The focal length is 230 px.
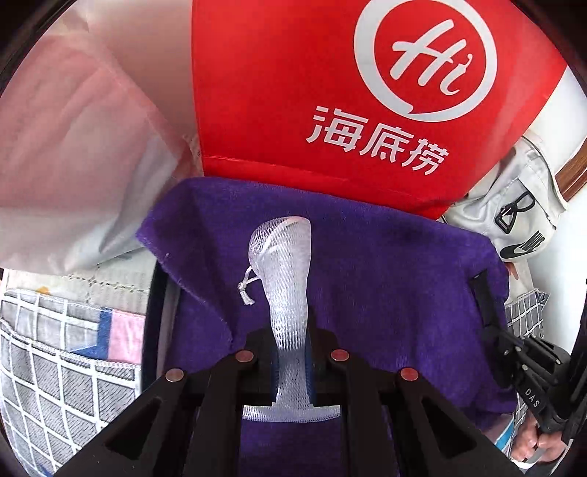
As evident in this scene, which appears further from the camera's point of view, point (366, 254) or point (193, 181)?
point (366, 254)

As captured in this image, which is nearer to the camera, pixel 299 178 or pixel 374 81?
pixel 374 81

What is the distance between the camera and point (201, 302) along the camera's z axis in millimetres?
119

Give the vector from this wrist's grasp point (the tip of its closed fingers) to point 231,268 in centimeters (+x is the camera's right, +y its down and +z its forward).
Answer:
(-3.9, -2.6, 1.8)

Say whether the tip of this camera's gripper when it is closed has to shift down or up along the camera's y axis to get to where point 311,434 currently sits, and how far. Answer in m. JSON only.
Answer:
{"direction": "down", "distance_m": 0.084}

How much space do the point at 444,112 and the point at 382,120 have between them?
40 millimetres

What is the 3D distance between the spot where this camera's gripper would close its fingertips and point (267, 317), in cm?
1.9

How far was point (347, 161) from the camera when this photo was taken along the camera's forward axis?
0.132 meters

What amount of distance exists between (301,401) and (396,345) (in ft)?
0.305

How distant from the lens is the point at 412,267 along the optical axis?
18.5 cm

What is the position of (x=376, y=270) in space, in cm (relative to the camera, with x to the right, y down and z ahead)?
(7.1, 1.3, 17.5)

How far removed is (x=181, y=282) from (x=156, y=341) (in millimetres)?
39

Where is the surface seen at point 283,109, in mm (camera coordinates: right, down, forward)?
(-3, -76, 100)

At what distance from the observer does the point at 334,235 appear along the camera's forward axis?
167mm

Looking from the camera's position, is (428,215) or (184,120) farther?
(428,215)

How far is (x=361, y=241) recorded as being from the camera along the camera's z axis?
17.4 cm

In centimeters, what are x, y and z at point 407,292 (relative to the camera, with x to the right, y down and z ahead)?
(10.2, 3.3, 17.4)

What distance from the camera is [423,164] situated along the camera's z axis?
0.126 metres

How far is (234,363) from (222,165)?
0.122 meters

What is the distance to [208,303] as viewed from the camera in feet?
0.404

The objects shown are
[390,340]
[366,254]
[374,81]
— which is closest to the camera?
[374,81]

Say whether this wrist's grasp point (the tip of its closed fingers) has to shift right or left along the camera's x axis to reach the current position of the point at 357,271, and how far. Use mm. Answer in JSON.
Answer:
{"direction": "right", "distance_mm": 53}

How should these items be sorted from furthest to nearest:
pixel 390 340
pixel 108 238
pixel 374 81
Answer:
pixel 390 340 > pixel 108 238 > pixel 374 81

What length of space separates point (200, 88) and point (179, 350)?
14.9cm

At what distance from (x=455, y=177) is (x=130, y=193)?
23.1cm

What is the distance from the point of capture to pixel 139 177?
0.371 feet

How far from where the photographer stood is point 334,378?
6.8 centimetres
